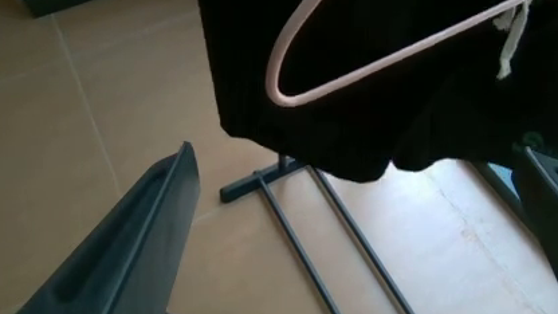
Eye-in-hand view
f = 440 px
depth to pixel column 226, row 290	1098mm
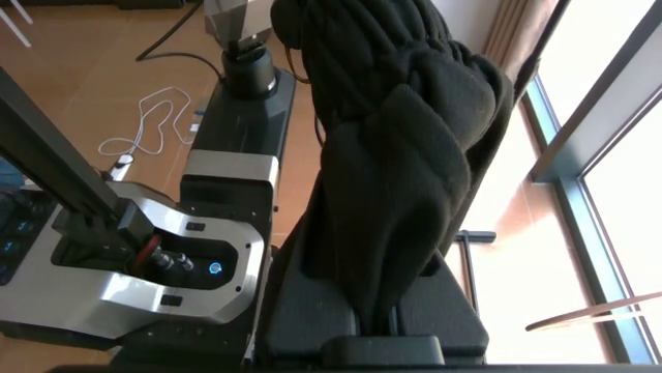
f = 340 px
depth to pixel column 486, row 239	1273mm
